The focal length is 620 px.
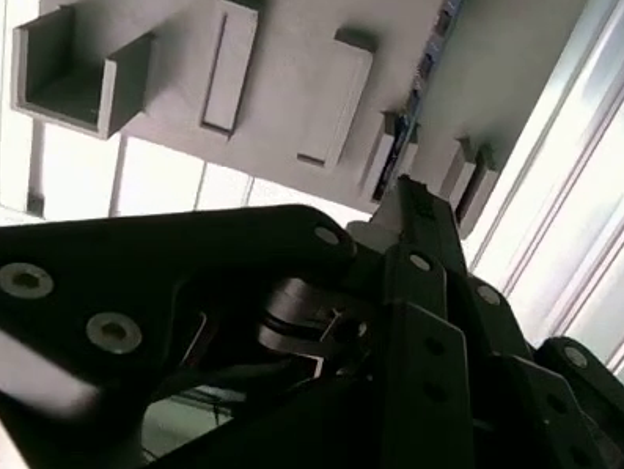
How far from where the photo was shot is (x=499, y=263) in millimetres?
307

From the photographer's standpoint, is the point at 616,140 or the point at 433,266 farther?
the point at 616,140

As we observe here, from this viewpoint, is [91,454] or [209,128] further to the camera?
[209,128]

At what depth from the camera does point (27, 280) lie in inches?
3.08

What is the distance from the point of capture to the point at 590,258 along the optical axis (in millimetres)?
299

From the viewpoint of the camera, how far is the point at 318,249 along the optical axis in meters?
0.109

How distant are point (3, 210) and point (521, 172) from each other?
25.6 cm

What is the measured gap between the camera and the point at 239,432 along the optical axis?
0.073 m

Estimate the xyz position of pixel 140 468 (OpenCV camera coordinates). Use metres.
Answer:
(-0.018, 0.025, 0.067)

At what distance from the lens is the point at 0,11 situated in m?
0.278

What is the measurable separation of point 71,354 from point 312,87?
21.5 cm

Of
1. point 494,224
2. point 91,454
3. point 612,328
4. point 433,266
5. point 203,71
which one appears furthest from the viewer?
point 612,328

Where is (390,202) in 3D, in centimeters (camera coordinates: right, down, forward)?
(2.0, -0.8, 15.5)

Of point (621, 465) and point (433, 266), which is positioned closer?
point (621, 465)

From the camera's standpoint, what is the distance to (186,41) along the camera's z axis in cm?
26.7

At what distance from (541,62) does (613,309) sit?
14.1cm

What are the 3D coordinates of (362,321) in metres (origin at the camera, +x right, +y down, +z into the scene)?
(0.009, 0.016, 0.111)

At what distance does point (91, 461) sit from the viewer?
0.234 ft

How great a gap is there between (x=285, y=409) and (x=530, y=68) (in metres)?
0.218

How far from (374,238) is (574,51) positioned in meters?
0.170

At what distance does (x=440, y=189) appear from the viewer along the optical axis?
283mm

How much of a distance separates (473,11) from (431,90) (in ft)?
0.116

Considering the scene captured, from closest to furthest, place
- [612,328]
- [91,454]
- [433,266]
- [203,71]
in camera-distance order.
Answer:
[91,454] < [433,266] < [203,71] < [612,328]
